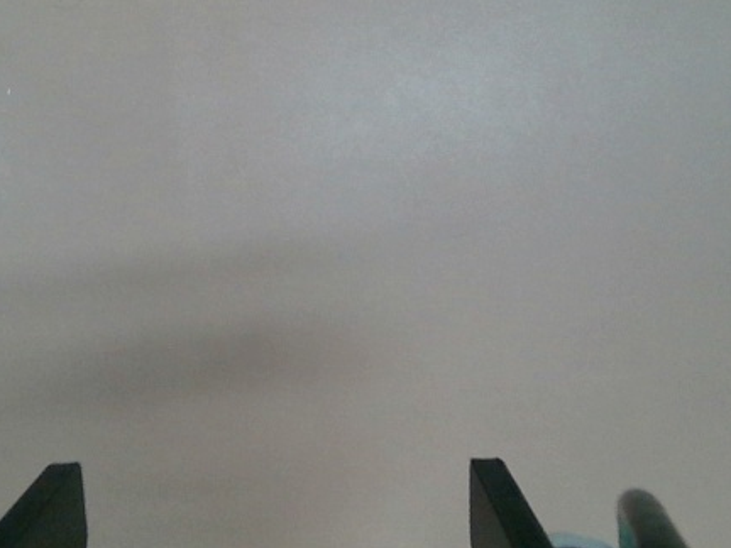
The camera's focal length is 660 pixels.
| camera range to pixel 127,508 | 0.65m |
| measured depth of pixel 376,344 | 0.63m |
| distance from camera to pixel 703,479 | 0.67m |
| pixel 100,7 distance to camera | 0.57m |
